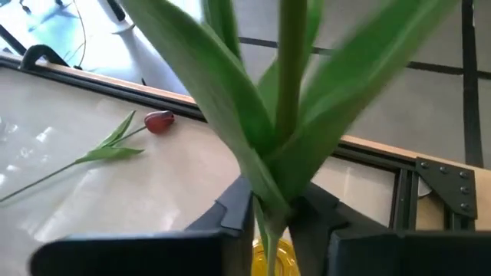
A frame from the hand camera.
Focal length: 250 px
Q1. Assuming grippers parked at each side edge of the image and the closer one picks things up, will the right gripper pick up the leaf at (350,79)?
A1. yes

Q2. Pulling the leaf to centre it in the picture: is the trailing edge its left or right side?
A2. right

